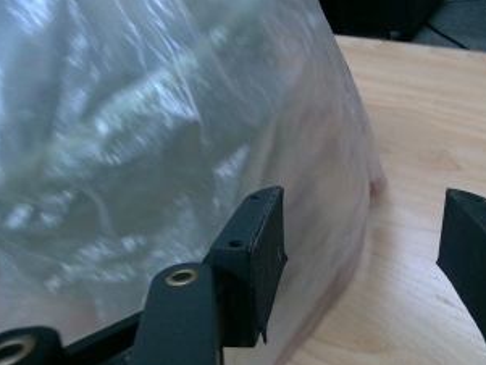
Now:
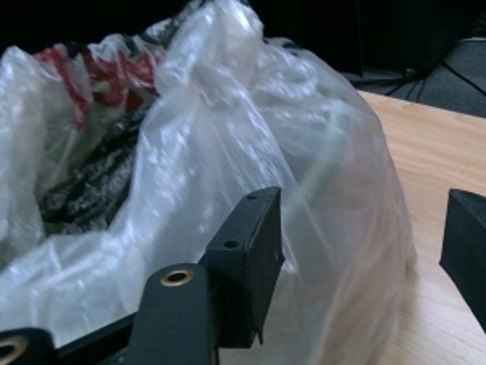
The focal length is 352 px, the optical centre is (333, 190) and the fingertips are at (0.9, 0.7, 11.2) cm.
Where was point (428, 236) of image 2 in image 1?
[401, 166]
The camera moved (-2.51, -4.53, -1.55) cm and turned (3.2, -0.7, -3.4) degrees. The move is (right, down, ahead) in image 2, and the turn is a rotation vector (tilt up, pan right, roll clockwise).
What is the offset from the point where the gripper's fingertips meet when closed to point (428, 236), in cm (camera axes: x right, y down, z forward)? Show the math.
Same point in image 1: (401, 166)
Lens distortion: small
Without the rotation = (401, 166) rotated by (-3.2, 0.7, 3.4) degrees = (406, 190)
Shift in y = 190 - 236 = -46 px
Pixels from centre = 190 - 190 = 0 px
Depth = (focal length * move down - pixels from centre * move ahead) / shift = (352 * (-4.53) - 0 * (-1.55)) / (-46) = (-1594.56 - 0) / (-46) = -1594.56 / (-46) = 34.7 cm
Right of the camera = (x - centre x) * depth / focal length = (428 - 333) * 34.7 / 352 = 9.4 cm
Down from the camera = (y - centre y) * depth / focal length = (236 - 190) * 34.7 / 352 = 4.5 cm
From the fingertips = (right, down, depth) - fingertips = (9.4, 4.5, 34.7) - (0.9, 0.7, 11.2) = (8.5, 3.8, 23.5) cm
Between the fingers? no
